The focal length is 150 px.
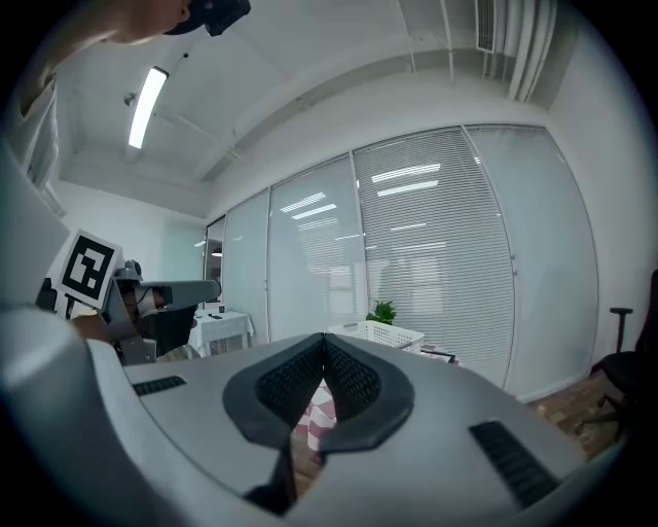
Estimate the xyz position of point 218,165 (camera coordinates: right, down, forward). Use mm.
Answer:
(-2293, -1984, 2501)

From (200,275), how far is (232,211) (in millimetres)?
1466

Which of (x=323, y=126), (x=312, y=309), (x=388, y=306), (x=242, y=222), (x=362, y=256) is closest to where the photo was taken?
(x=388, y=306)

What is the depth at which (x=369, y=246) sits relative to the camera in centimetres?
119.1

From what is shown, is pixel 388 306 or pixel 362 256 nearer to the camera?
pixel 388 306

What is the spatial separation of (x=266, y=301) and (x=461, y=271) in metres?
1.776

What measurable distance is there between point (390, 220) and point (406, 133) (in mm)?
877

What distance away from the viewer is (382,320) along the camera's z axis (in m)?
0.901

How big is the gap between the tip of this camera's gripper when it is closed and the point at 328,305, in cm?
122.6

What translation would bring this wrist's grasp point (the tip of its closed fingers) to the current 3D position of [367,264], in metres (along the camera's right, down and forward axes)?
(0.300, -0.033, 1.077)

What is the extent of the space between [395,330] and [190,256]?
3.465 meters

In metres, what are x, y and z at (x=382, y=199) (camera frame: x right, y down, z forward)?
(0.431, -0.504, 1.175)

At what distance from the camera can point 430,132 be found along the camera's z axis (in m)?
1.002

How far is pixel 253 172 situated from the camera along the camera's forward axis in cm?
203.8

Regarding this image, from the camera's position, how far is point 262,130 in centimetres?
204.6

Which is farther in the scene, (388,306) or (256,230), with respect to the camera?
(256,230)

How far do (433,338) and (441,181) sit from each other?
45.50 inches

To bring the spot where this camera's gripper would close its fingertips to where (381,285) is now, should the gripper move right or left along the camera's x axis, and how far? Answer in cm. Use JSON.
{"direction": "right", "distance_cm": 39.6}

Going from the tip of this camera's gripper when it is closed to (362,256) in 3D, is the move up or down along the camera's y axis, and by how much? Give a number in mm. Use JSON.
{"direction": "up", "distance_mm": 89}

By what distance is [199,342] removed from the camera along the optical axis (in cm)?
114.9

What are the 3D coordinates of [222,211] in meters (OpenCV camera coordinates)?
(-1.855, -0.864, 2.318)

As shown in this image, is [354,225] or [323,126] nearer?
[354,225]

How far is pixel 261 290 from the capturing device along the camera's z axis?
5.446ft

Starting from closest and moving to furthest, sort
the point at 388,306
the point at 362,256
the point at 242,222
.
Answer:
the point at 388,306
the point at 362,256
the point at 242,222

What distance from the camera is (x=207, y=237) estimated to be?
2.631 m

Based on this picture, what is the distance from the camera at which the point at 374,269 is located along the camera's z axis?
1155 millimetres

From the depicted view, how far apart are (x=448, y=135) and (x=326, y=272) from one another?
164.9 cm
